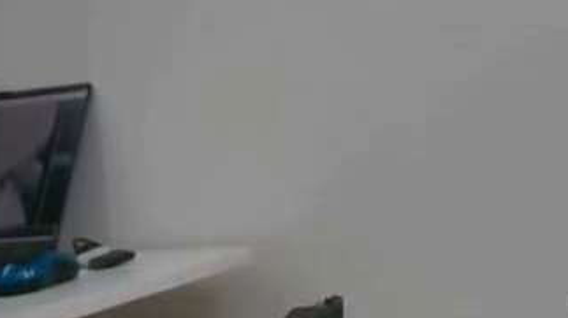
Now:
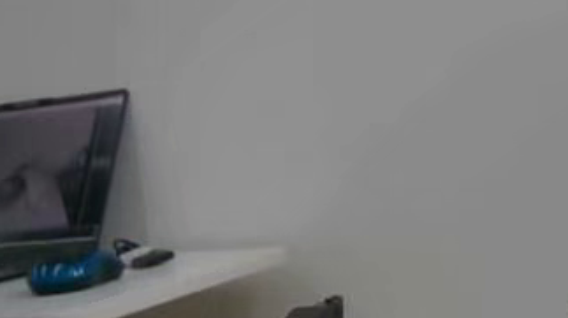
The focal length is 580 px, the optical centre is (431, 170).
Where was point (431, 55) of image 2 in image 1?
[403, 53]
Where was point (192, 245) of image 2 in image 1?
[157, 244]
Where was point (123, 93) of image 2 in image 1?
[87, 87]
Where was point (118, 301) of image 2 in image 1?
[72, 303]
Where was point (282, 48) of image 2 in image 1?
[251, 43]
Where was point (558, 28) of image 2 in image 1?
[531, 28]
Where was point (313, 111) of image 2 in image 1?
[283, 108]
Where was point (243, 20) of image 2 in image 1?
[211, 14]
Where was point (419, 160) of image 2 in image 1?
[390, 160]
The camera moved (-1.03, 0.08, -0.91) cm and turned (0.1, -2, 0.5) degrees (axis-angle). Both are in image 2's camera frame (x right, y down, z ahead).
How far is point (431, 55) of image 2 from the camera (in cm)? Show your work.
In image 1: (403, 53)
Lens distortion: small
Corrected for the turn = (403, 53) rotated by (-0.1, 2, -0.5) degrees = (422, 54)
Disparity in x = 422 − 431 = -9 px, too small to triangulate
Depth ≈ 70.4 cm
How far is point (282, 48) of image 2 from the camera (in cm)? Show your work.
In image 1: (251, 43)
Lens distortion: small
Corrected for the turn = (251, 43) rotated by (-0.1, 2, -0.5) degrees = (272, 47)
Disparity in x = 272 − 282 = -10 px
Pixels from centre = 272 − 431 = -159 px
Depth = (focal length × move right − pixels from centre × move ahead) / disparity = (580 × (-1.03) − (-159) × (-0.91)) / (-10) = (-597.4 − 144.69) / (-10) = -742.09 / (-10) = 74.2 cm
